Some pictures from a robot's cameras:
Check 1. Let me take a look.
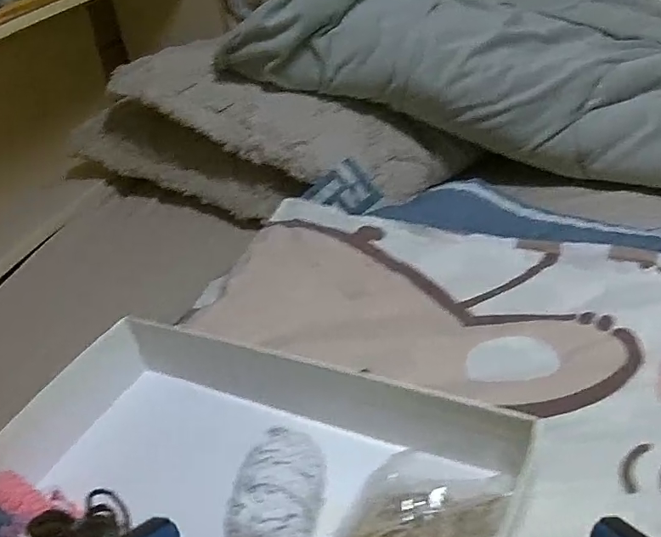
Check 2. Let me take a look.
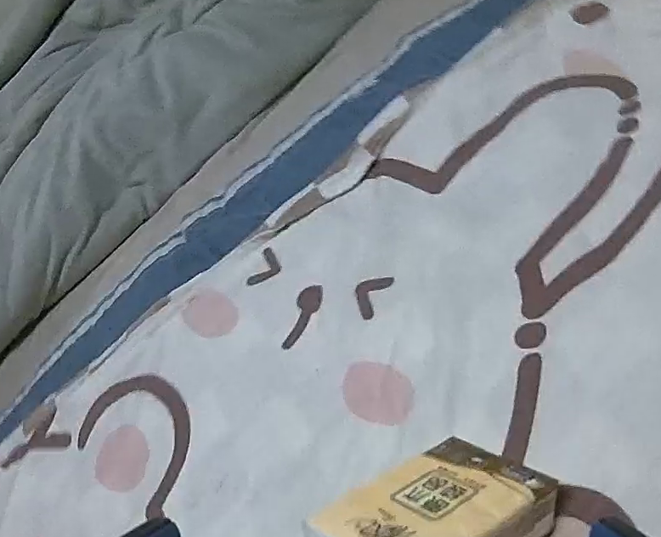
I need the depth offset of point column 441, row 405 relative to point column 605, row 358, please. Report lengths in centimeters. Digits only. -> 3.6
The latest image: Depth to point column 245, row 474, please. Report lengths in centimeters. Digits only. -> 30.1
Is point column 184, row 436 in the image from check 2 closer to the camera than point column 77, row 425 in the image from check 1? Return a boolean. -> True
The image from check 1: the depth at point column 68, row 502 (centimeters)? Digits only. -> 37.6
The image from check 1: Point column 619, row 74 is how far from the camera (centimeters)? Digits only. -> 60.1
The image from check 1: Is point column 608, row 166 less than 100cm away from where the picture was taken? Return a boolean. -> True
